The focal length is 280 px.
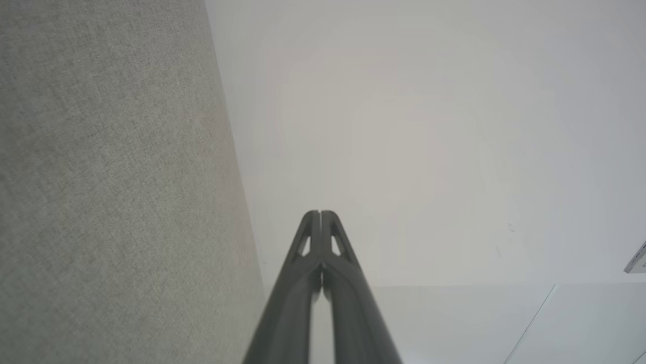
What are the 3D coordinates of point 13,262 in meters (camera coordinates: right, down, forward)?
(-0.139, 0.036, 0.120)

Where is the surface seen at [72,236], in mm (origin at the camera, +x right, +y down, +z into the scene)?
(-135, 29, 147)

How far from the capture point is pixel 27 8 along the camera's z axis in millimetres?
120

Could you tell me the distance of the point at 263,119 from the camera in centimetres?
55.9

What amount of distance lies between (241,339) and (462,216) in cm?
47.8

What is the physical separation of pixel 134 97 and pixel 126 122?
20 mm

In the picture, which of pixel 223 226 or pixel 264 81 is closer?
pixel 223 226

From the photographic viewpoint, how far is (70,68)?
0.143m

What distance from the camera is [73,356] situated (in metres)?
0.147

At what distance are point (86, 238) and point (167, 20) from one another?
0.184 meters

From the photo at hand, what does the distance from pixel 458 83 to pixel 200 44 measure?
15.91 inches

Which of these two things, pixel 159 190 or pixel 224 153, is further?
pixel 224 153

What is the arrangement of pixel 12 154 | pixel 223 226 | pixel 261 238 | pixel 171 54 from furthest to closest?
pixel 261 238 > pixel 223 226 > pixel 171 54 > pixel 12 154

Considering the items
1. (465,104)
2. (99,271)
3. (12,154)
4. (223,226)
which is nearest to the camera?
(12,154)

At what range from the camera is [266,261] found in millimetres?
779

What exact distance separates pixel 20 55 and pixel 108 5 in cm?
7.2

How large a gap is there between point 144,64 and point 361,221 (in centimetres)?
52.8

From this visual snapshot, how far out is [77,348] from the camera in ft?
0.490

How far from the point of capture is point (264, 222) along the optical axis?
704 millimetres

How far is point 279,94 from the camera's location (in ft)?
1.729

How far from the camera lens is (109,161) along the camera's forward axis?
17.0cm

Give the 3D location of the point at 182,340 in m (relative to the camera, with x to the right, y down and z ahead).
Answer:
(-0.123, 0.139, 0.246)
